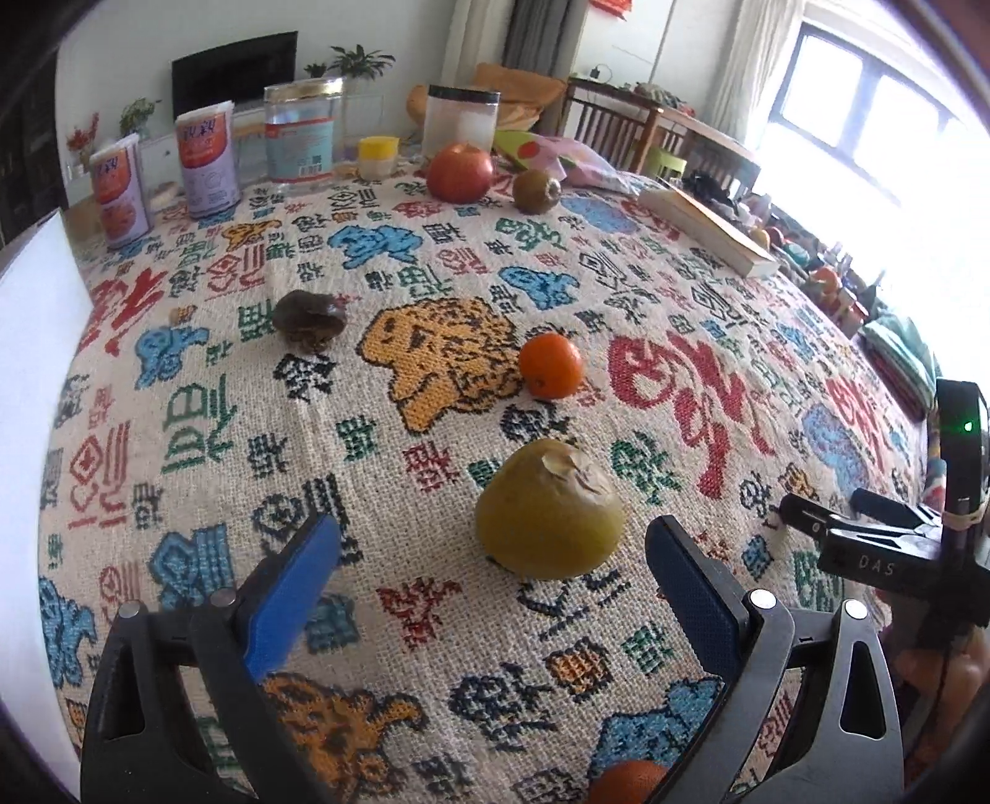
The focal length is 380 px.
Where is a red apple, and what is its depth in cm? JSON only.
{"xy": [462, 171], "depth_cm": 31.4}
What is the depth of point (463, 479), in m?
0.160
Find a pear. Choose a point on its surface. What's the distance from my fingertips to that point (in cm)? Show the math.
Where the fingertips would meet: pixel (489, 509), depth ≈ 13.1 cm
Pear: pixel (548, 514), depth ≈ 11.2 cm
Forward = object depth − fingertip depth = 11.2 − 13.1 = -1.9 cm
Right of the fingertips ≈ 1.8 cm
Down from the fingertips ≈ -0.3 cm
Total distance = √(forward² + right² + down²) = √((-1.9)² + 1.8² + (-0.3)²) = 2.6 cm
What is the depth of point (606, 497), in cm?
11.9
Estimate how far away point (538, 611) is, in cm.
12.9
